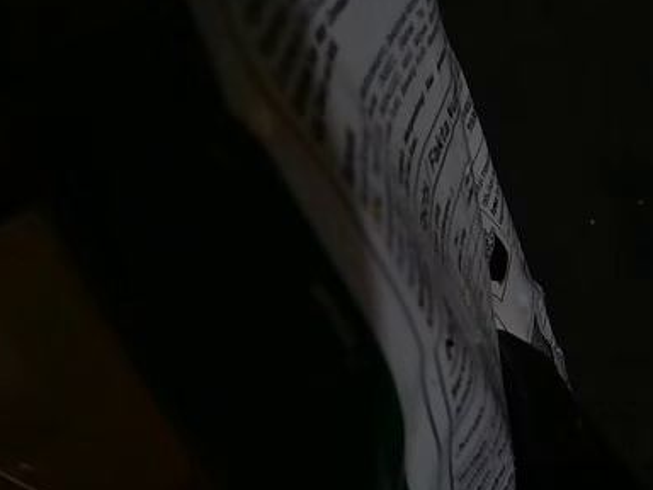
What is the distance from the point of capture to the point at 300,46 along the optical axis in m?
0.054

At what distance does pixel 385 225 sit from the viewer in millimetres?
61

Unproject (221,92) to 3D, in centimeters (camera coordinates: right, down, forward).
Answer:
(-0.7, -1.1, 5.0)

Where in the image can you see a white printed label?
[415,218]

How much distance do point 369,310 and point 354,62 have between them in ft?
0.070

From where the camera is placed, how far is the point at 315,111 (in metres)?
0.055

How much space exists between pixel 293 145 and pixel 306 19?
0.033 ft

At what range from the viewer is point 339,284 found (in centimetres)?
5.7

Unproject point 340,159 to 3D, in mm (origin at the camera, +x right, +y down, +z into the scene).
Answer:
(1, -7, 57)

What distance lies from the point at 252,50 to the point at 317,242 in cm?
1.6

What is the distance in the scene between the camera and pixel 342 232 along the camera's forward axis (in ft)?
0.187

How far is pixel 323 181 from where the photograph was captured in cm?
5.6

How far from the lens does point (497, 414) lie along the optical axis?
0.225 ft

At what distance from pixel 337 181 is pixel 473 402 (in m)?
0.026

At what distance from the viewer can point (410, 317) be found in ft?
0.207
